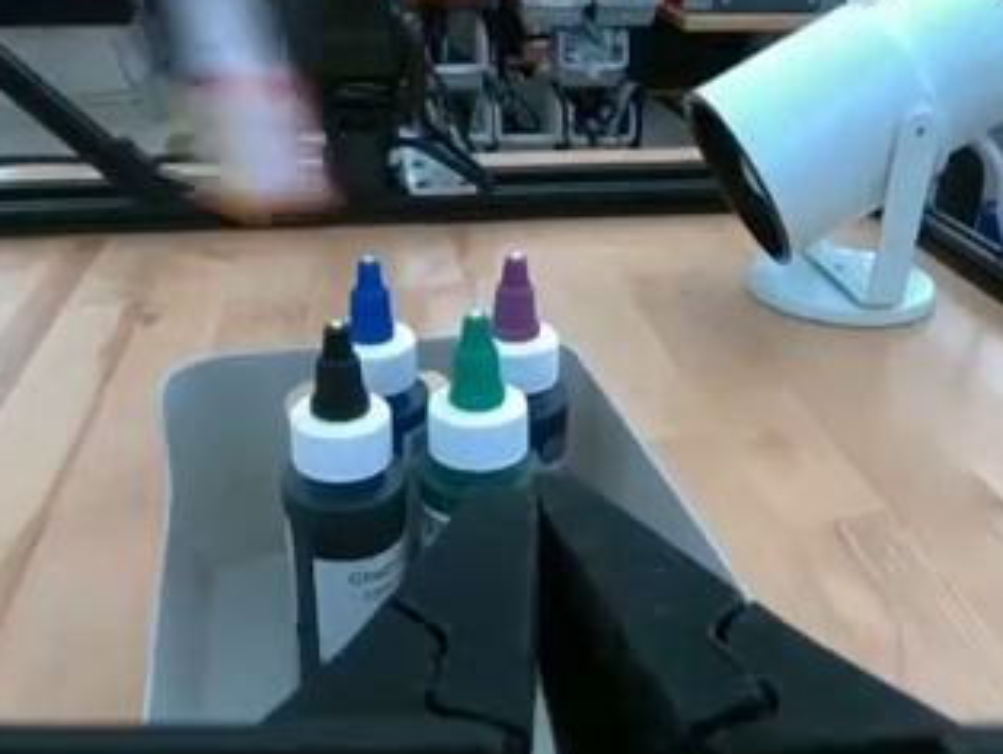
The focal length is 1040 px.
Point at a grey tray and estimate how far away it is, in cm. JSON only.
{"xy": [222, 659], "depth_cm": 32.9}
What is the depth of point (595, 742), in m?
0.080
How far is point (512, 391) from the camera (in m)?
0.283
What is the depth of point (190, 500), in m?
0.345
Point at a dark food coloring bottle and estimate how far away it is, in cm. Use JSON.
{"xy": [343, 484], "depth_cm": 27.1}
